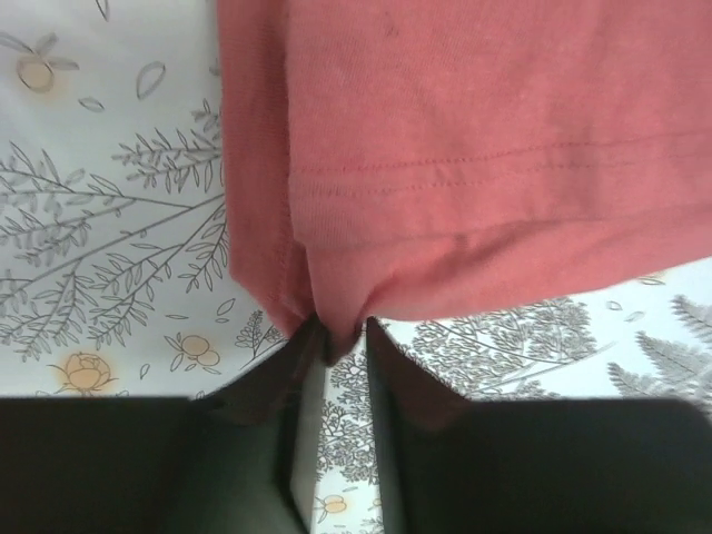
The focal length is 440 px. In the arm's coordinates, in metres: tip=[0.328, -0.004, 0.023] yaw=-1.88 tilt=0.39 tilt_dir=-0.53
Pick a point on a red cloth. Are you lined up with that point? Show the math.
Red cloth: at (446, 158)
Where the gripper would land: (343, 323)
Gap right in the picture ~ 0.030 m
Gap up in the picture ~ 0.056 m
Picture right, in the arm's axes = (cos(yaw), sin(yaw)) = (cos(-1.88), sin(-1.88)) = (-0.304, -0.953)
Picture up, in the arm's axes = (-sin(yaw), cos(yaw)) = (0.953, -0.304)
Move = gap right * picture right + gap up * picture up = 0.030 * (-0.304, -0.953) + 0.056 * (0.953, -0.304) = (0.044, -0.046) m
New position = tip + move = (0.328, -0.004) + (0.044, -0.046) = (0.372, -0.050) m
Length of the move = sqrt(0.044**2 + (-0.046)**2) = 0.064 m
Lined up (within 0.02 m)? 0.064 >= 0.02, so no
